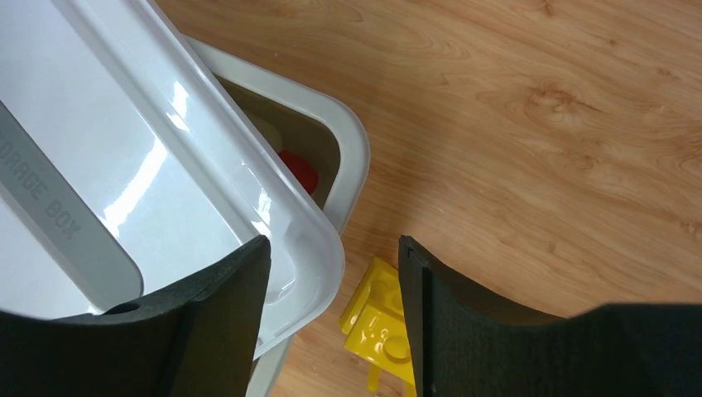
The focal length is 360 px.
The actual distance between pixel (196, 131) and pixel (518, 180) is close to 25 centimeters.
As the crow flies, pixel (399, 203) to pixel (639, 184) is 19 centimeters.
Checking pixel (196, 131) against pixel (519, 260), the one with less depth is pixel (196, 131).
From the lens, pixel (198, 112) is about 17 centimeters away.
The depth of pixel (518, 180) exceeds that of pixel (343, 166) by 13 centimeters.
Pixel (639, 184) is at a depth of 28 centimeters.
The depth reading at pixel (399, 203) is 32 centimeters.
